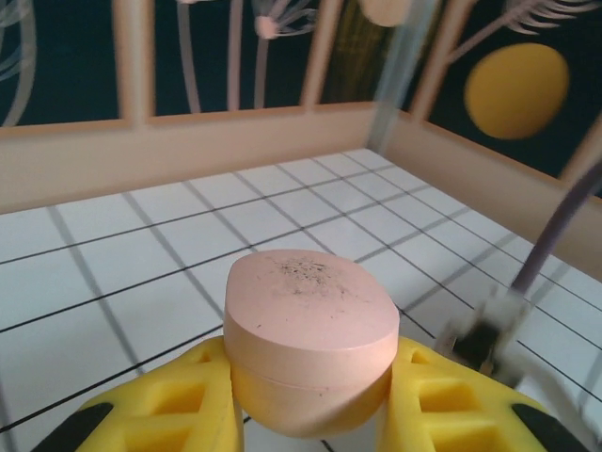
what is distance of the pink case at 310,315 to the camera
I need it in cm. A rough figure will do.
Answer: 7 cm
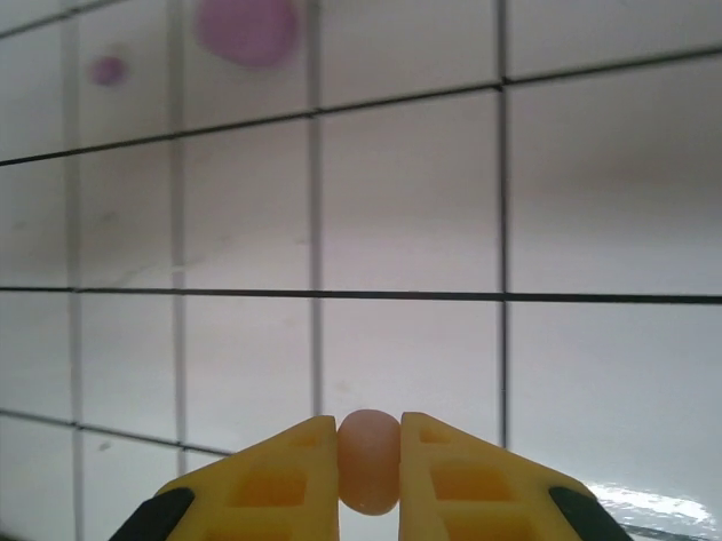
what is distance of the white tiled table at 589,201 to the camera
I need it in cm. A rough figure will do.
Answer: 20 cm
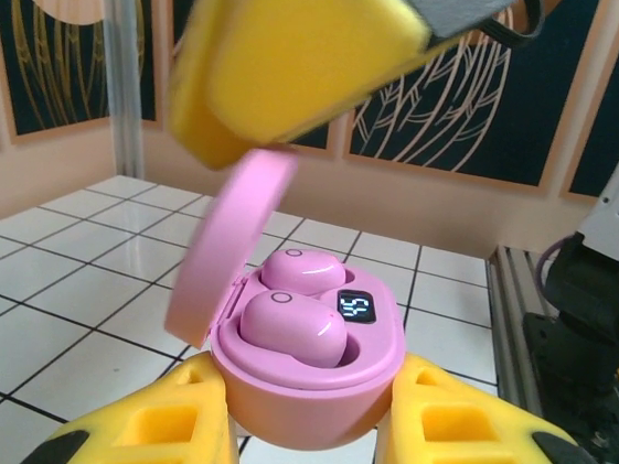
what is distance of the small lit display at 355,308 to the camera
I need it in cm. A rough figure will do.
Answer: 10 cm
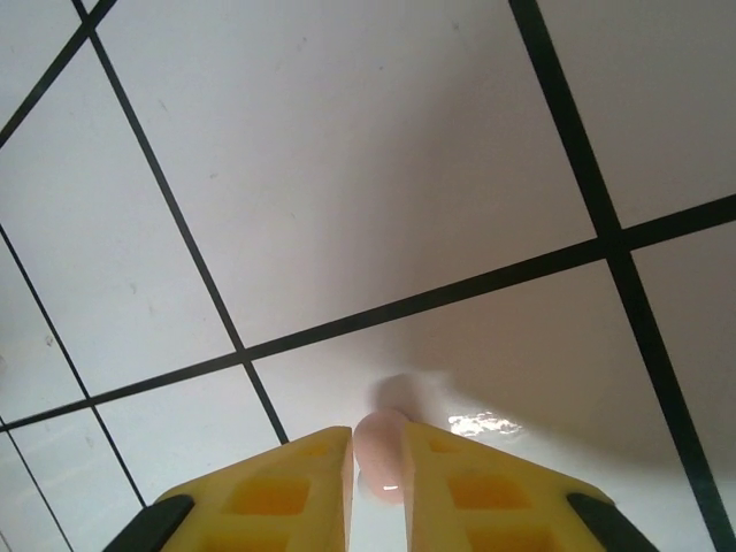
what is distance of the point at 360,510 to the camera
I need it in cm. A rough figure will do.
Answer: 13 cm
